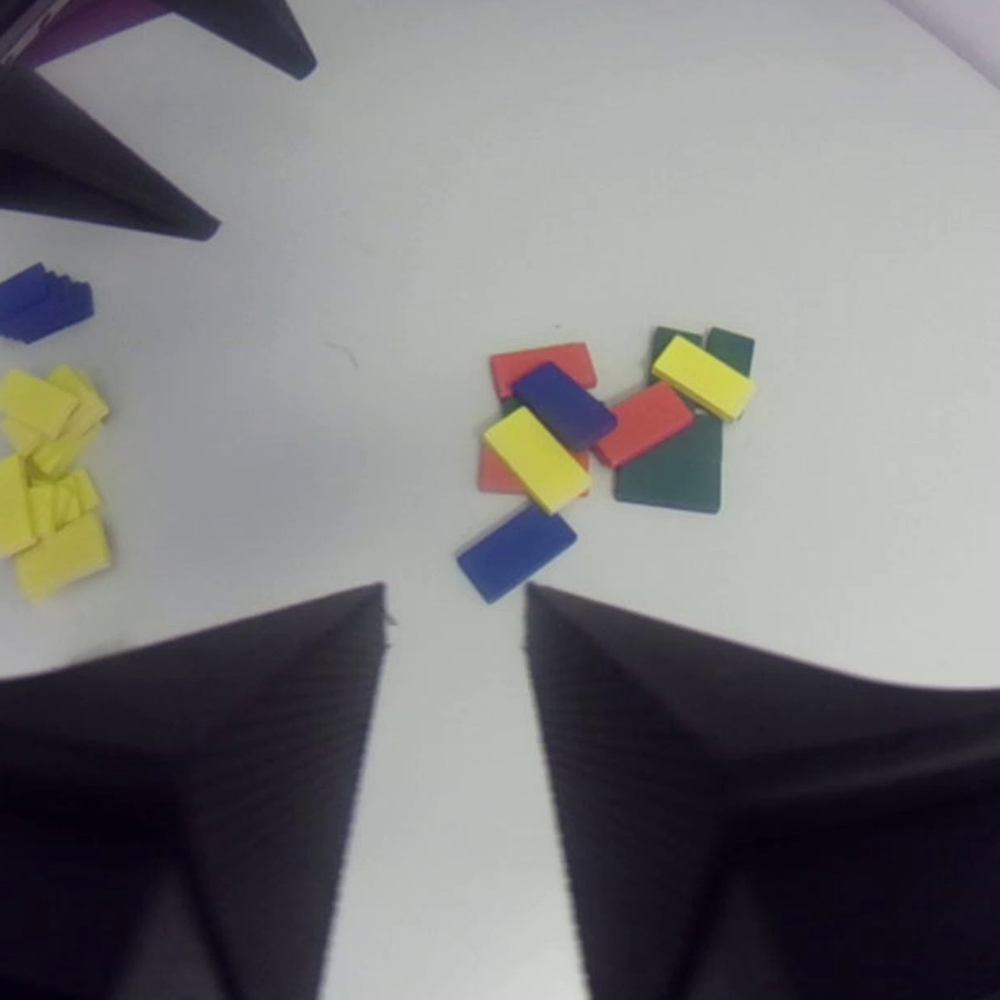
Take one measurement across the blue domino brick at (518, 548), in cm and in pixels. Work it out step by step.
True size ≈ 4.2 cm
Edges: (471, 583), (561, 518)
Size in the image = √((561 - 471)² + (583 - 518)²) = 111 px
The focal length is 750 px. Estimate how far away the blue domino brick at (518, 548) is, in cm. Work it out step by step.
Distance = focal length · true size / size in the image = 750 · 4.2 / 111 = 28.4 cm
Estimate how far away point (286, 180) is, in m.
0.394
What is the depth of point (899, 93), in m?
0.439
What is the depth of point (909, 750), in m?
0.047
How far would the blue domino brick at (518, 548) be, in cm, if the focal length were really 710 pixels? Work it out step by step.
Distance = focal length · true size / size in the image = 710 · 4.2 / 111 = 26.9 cm
